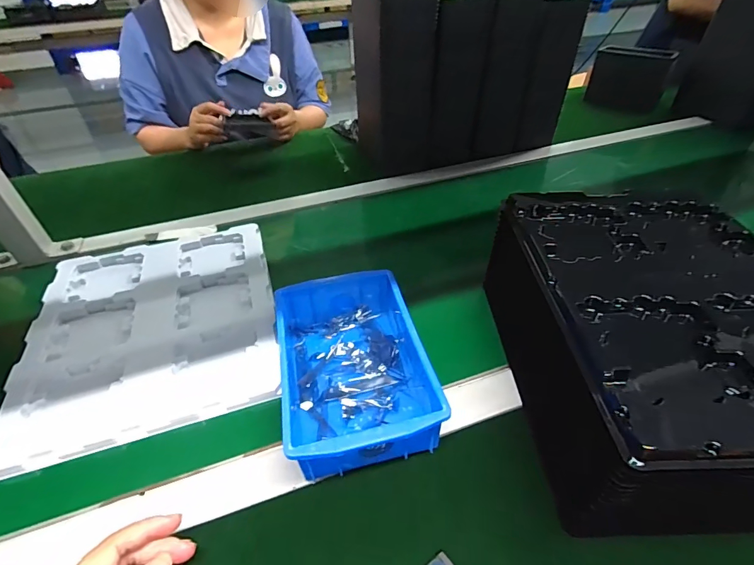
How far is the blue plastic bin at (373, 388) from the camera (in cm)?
39.1
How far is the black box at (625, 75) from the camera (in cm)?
99.6
